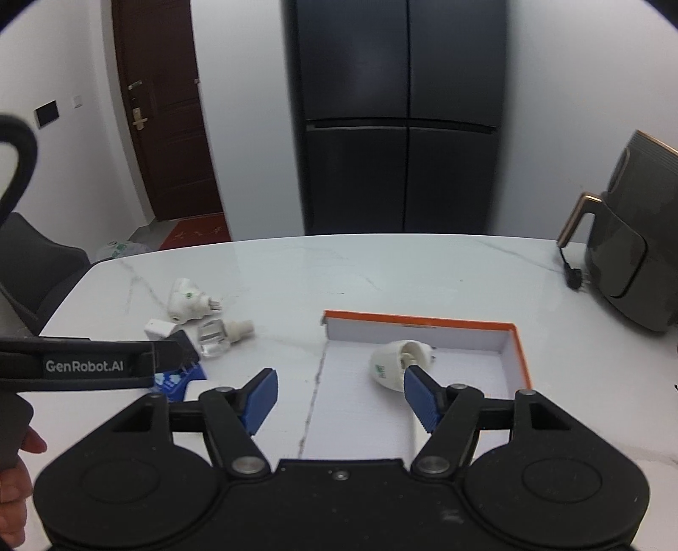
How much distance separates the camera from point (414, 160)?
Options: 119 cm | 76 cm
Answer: 119 cm
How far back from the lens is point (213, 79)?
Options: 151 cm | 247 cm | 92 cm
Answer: 92 cm
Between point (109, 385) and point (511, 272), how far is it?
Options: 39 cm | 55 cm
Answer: 55 cm
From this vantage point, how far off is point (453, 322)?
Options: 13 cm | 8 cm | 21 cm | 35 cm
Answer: 35 cm
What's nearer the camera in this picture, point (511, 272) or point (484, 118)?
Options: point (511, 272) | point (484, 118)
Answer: point (511, 272)
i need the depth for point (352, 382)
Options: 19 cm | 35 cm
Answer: 35 cm
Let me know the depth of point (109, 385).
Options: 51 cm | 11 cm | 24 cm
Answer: 11 cm
